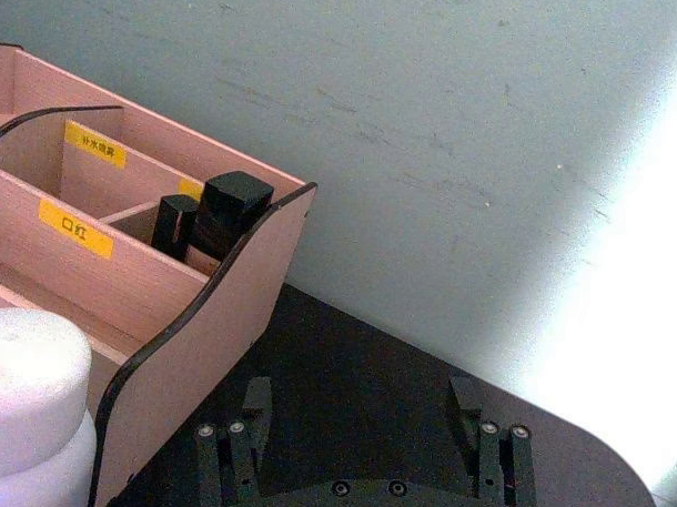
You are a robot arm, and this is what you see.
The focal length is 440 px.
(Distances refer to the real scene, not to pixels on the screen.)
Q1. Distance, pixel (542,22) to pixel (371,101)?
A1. 141 mm

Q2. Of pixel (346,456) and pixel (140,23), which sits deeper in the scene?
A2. pixel (140,23)

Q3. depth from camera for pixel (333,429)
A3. 308 mm

